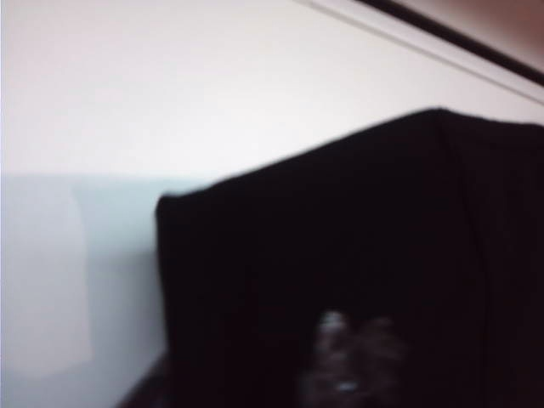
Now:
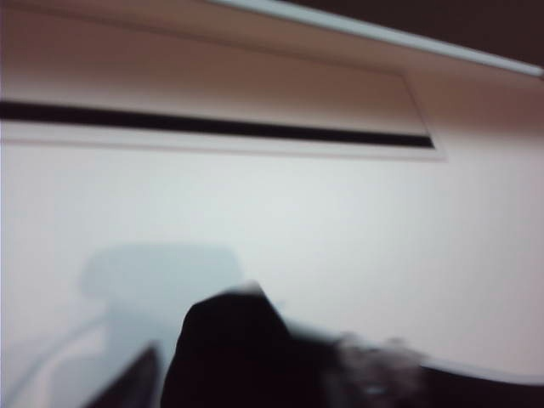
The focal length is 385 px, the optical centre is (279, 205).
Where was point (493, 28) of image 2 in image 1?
out of view
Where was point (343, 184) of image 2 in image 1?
out of view
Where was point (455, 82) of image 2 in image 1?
out of view
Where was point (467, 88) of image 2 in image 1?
out of view
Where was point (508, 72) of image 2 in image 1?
out of view
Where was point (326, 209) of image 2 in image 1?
out of view
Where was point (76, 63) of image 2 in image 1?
out of view
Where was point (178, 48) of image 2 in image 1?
out of view
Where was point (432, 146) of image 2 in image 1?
out of view
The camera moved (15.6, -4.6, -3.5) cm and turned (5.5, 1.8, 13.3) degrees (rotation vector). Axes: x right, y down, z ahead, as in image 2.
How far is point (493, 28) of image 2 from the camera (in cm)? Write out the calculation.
In image 1: out of view, so can't triangulate
Depth by eye ~ 44.9 cm
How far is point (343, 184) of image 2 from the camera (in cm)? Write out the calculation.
In image 1: out of view, so can't triangulate
Depth by eye ~ 31.8 cm
